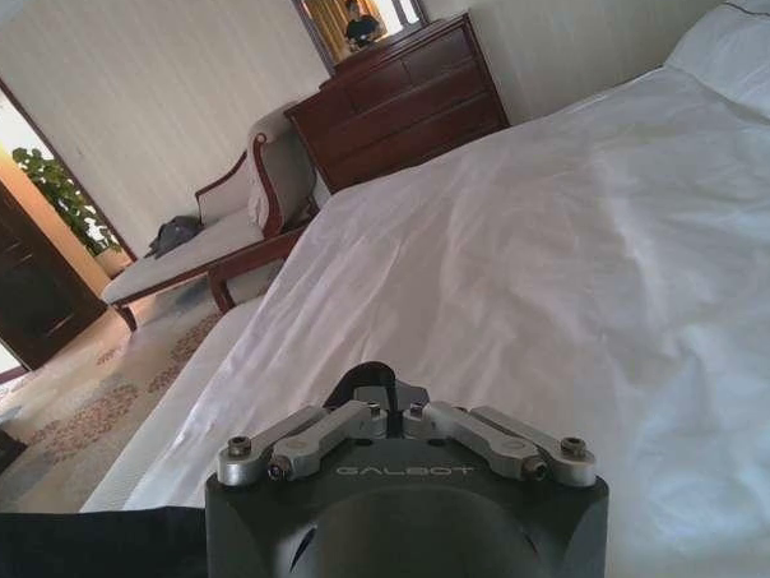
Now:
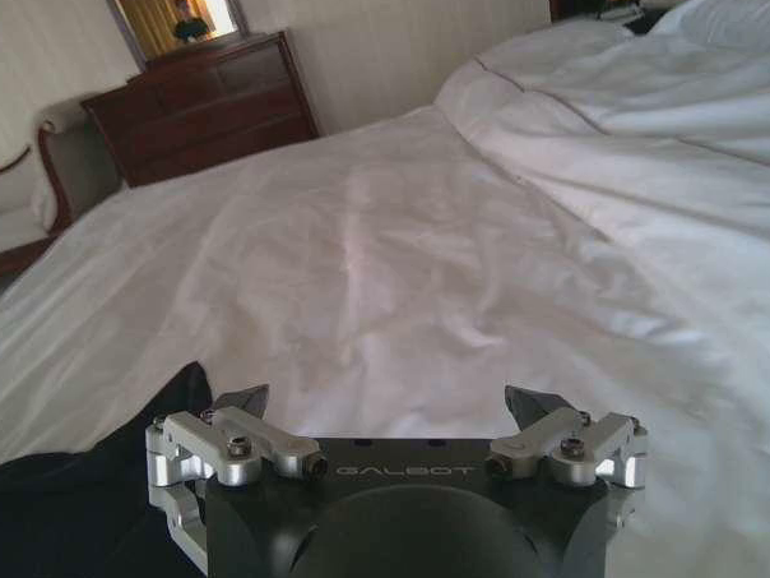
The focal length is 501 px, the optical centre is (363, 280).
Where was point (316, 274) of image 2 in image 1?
[597, 263]
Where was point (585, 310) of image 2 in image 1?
out of view
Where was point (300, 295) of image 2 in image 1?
[586, 284]
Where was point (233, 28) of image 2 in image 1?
[415, 19]
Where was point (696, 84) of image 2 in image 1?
out of view
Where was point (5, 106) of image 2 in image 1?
[223, 124]
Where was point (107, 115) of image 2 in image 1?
[306, 121]
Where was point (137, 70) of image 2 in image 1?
[327, 76]
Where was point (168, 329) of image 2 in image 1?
[448, 320]
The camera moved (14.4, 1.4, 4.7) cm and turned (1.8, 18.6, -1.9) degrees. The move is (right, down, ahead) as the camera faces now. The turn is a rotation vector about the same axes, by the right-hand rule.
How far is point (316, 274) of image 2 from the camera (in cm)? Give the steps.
In image 1: (597, 263)
Lens distortion: small
Corrected for the turn = (597, 263) rotated by (-1.8, -18.6, 1.9) degrees = (420, 284)
Disparity in x = 420 - 316 = 104 px
Pixels from centre = 420 - 363 = 57 px
Depth = (focal length · move right - pixels from centre · move ahead) / disparity = (501 · 14.4 - 57 · 4.7) / 104 = (7214.4 - 267.9) / 104 = 6946.5 / 104 = 66.8 cm
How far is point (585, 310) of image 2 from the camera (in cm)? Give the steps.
In image 1: out of view, so can't triangulate
Depth by eye ≈ 46.3 cm
